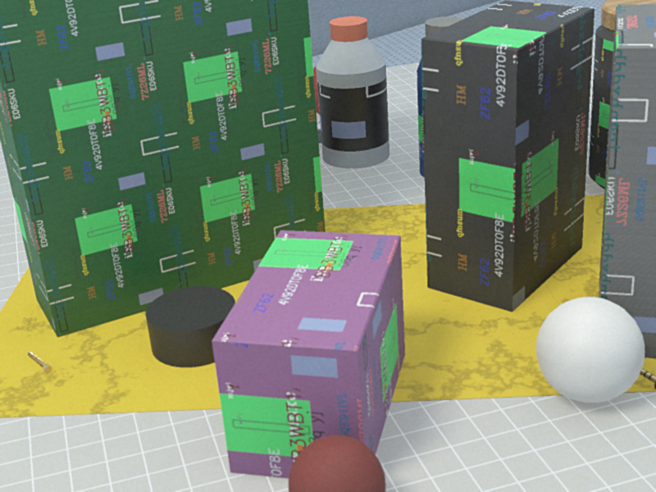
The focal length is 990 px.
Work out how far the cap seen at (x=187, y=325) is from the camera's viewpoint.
55.9 centimetres
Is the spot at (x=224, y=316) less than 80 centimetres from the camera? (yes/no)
Yes
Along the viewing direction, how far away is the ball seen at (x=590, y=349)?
47.9 centimetres
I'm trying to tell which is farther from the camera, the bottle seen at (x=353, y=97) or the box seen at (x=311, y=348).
The bottle
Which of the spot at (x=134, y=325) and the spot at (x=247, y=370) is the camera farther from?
The spot at (x=134, y=325)
